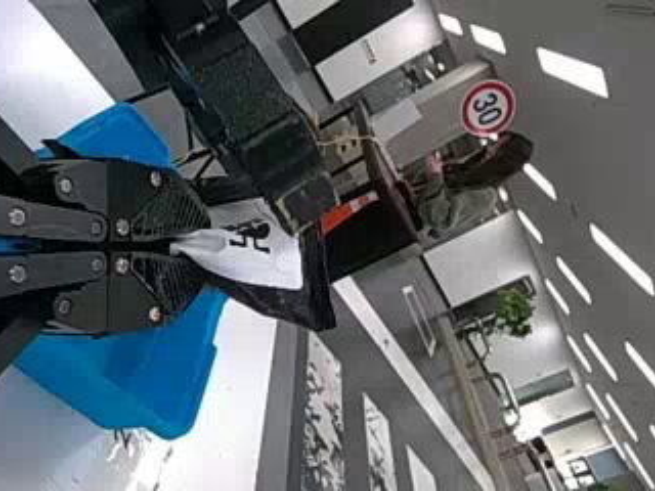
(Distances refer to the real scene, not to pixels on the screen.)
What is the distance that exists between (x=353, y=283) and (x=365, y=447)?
1.757 metres

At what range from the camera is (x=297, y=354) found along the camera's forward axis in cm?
258.4

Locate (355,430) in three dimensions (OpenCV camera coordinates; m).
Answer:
(0.172, 1.140, 2.725)

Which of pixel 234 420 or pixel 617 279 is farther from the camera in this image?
pixel 617 279

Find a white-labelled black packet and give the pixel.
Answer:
[260,269]

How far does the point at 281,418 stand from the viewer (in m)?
2.109

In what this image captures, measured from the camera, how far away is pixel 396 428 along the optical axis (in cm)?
336.0

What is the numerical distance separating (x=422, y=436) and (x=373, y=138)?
2.877 meters

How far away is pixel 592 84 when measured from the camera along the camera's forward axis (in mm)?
3565

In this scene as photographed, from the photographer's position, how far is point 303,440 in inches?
85.98

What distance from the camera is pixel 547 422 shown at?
6381 mm

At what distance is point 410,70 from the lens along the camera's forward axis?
6951 millimetres

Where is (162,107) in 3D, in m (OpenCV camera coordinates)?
(-0.804, -0.677, 2.203)

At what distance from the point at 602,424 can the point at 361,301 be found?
15.072 ft

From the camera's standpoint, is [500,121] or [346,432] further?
[500,121]

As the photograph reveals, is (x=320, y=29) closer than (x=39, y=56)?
No

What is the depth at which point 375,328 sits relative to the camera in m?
4.219

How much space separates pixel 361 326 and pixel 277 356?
159.8cm
